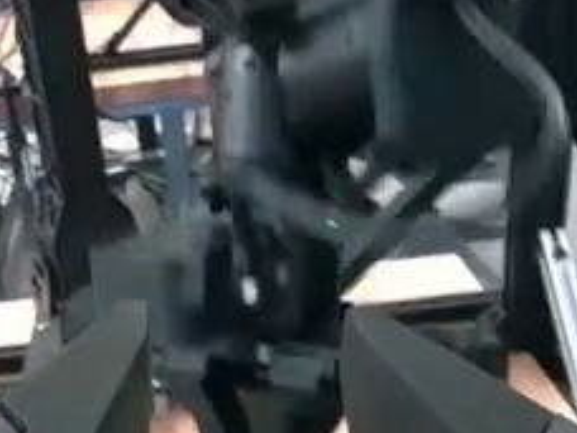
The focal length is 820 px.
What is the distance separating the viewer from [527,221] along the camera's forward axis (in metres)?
0.664

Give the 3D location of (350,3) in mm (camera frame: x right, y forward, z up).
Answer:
(20, 277, 70)

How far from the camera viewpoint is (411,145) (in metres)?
0.265

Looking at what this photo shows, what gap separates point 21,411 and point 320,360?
237mm

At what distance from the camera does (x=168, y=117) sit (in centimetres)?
161.5

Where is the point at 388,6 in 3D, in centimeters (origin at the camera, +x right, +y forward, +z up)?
(3.0, 26.0, 6.5)

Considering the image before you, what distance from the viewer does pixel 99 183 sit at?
592 mm

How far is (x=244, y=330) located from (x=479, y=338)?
1.419 feet

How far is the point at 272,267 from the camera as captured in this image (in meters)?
0.302

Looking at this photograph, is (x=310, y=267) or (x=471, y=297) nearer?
(x=310, y=267)

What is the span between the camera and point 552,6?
58.7cm

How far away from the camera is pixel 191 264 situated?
278mm

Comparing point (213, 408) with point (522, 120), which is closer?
point (522, 120)

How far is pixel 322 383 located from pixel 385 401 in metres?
0.215

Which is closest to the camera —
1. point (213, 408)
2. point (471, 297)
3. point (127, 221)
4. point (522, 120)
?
point (522, 120)

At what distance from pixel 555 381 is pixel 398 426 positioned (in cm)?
63.3

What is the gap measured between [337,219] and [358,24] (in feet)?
0.226

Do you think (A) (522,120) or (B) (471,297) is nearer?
(A) (522,120)

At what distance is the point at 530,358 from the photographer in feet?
2.317

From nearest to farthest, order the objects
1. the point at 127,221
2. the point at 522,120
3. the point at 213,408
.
the point at 522,120 → the point at 213,408 → the point at 127,221

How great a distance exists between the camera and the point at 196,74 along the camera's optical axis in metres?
1.603

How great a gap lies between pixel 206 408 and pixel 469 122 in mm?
147

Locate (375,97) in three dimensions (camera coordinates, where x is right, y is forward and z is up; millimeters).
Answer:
(27, 268, 38)
